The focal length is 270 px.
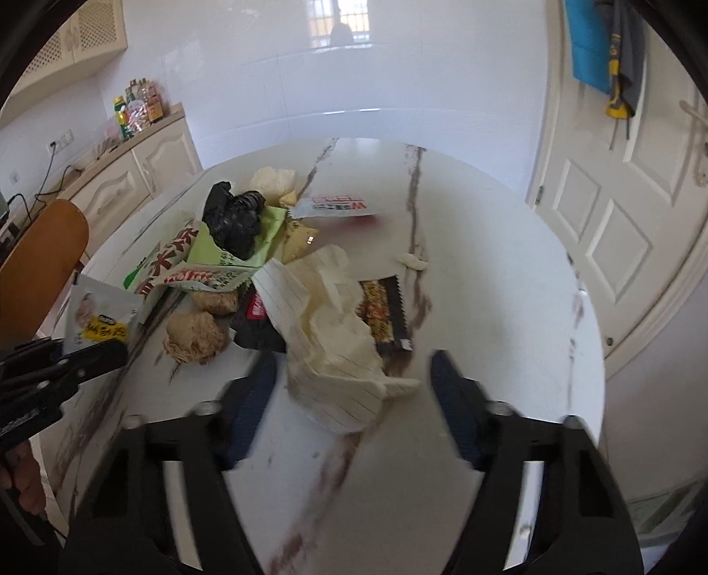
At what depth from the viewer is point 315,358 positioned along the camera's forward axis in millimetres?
100

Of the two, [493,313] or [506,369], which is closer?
[506,369]

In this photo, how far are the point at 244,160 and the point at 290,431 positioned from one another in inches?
14.25

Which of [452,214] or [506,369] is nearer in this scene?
[506,369]

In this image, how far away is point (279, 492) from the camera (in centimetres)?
8.5

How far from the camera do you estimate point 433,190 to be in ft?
0.720

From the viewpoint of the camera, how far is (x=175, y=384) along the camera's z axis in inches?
4.86

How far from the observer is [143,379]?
0.413 feet

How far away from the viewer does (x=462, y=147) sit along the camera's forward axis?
95.3 cm

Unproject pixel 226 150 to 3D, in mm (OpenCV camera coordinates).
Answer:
(-542, -579, 987)

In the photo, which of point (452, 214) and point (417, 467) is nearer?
point (417, 467)

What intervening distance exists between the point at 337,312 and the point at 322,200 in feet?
0.365

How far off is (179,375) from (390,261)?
0.144 meters

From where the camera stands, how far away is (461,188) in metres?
0.219

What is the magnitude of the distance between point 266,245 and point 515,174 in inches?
49.19

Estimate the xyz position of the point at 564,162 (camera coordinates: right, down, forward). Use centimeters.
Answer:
(79.9, -46.1, 72.4)

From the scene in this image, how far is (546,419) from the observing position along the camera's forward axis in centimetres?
8.9

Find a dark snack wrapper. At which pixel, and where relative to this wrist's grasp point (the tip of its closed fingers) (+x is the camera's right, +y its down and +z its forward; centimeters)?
(383, 316), offset (1.4, -2.1, 0.7)
